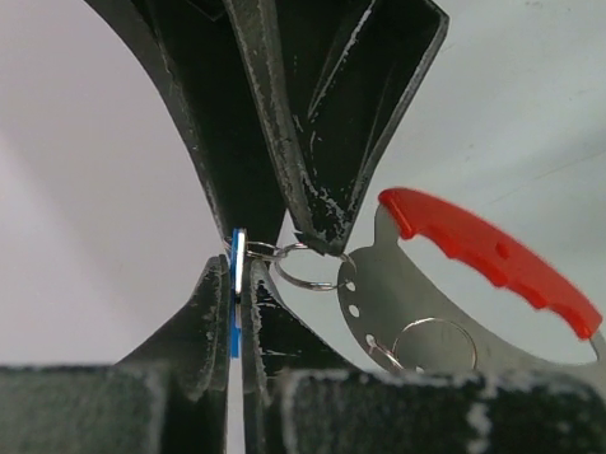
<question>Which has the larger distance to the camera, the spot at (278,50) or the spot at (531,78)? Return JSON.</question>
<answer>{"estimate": "spot at (531,78)"}</answer>
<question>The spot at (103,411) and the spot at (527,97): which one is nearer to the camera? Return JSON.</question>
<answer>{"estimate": "spot at (103,411)"}</answer>
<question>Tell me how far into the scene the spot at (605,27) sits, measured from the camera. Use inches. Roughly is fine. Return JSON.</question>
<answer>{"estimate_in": 18}</answer>
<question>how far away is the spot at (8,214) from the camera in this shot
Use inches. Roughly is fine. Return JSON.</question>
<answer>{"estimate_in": 25}</answer>
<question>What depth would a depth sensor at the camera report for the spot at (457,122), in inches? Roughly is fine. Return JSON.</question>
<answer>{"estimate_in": 22}</answer>
